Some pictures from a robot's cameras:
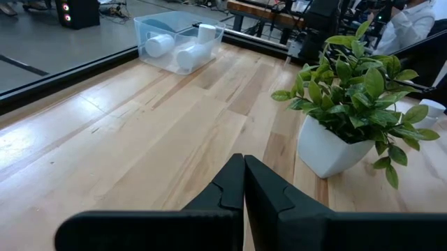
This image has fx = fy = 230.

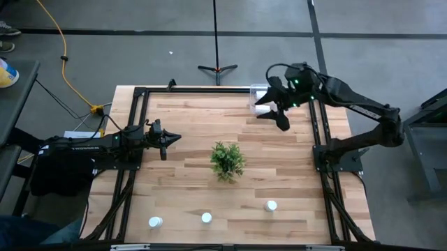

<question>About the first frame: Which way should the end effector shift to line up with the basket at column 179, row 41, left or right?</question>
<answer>left</answer>
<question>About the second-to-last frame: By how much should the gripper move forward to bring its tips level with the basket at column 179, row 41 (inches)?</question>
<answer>15.5 inches</answer>
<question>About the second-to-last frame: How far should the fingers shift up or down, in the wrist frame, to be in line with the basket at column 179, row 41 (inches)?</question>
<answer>up by 2.4 inches</answer>
